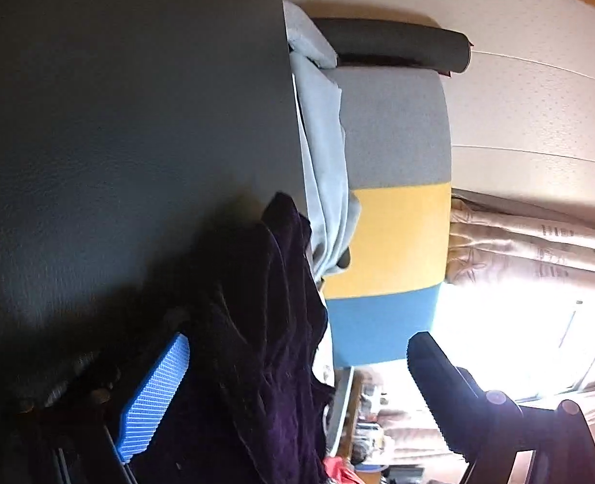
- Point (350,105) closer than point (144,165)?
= no
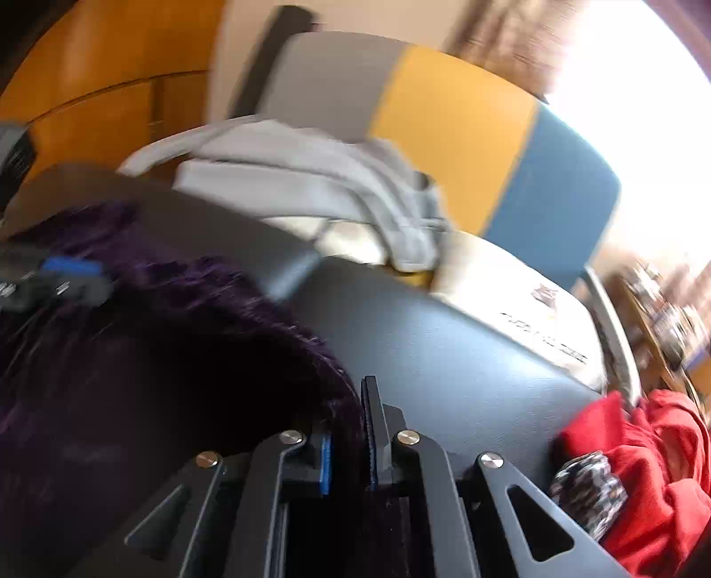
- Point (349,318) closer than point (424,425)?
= no
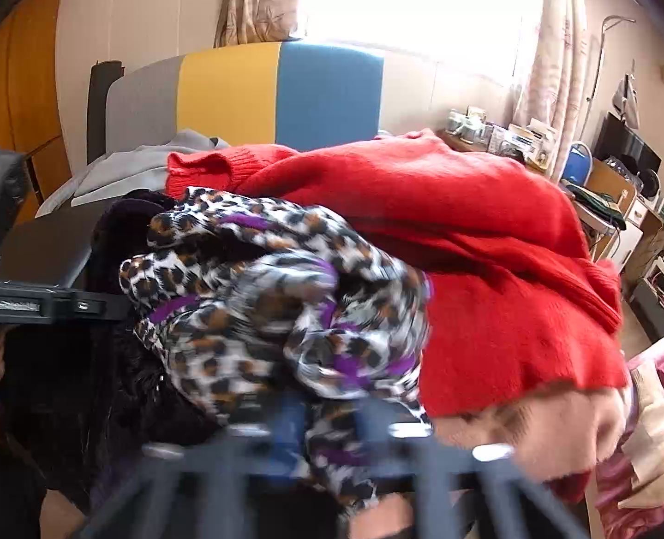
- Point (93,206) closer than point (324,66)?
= yes
